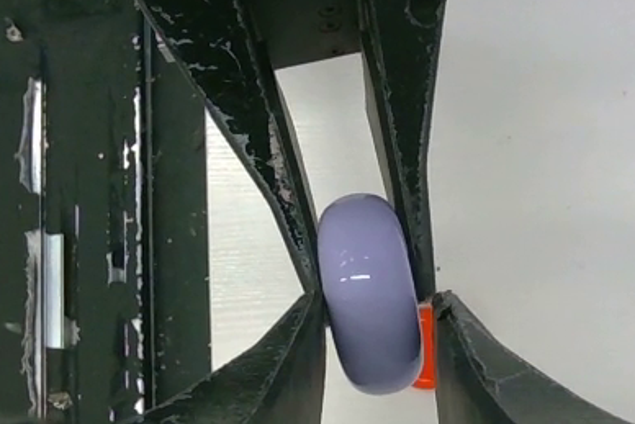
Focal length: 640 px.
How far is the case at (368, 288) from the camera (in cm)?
15.3
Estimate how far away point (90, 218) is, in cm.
39.3
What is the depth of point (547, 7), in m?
0.41
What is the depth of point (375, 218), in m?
0.15
